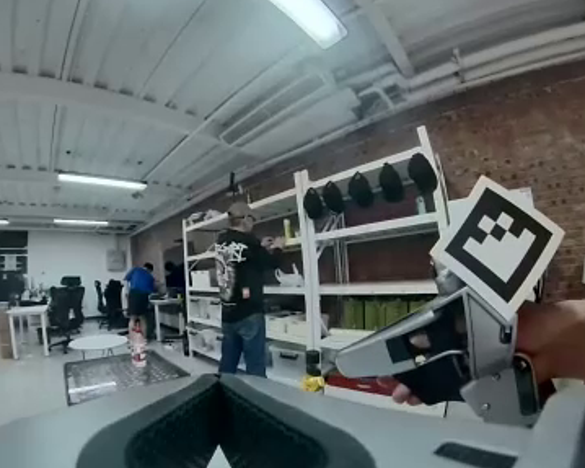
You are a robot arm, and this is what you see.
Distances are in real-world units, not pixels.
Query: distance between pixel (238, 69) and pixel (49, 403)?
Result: 363 centimetres
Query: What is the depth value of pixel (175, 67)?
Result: 175 centimetres
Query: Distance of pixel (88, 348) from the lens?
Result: 133 centimetres
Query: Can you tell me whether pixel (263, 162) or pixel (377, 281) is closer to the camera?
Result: Pixel (377, 281)
